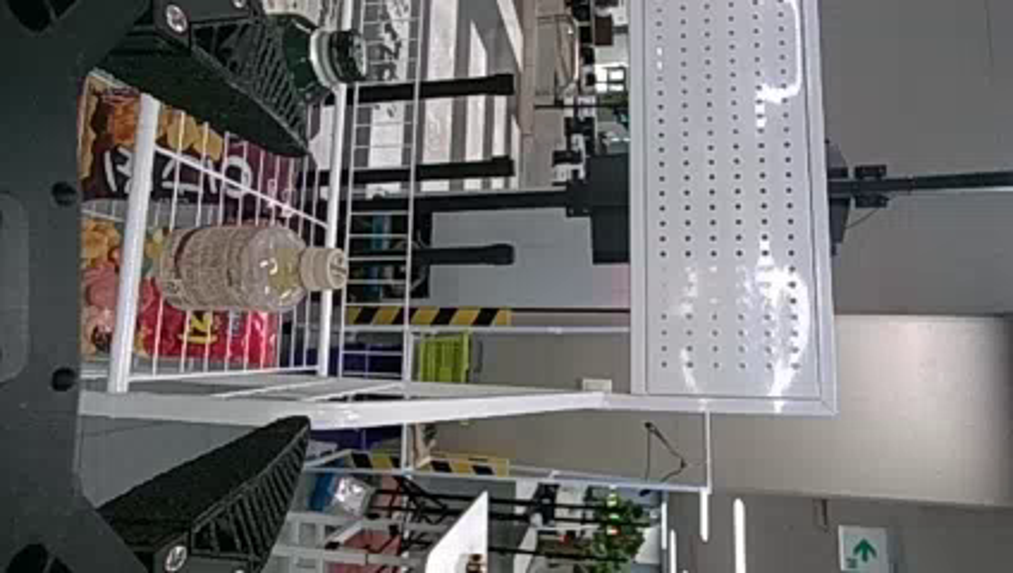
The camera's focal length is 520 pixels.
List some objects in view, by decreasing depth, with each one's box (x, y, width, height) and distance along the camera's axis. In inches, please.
- white perforated metal panel: [631, 0, 203, 413]; 20.4 in
- dark green bottle: [277, 14, 89, 89]; 15.1 in
- clear plastic bottle: [158, 227, 188, 86]; 14.0 in

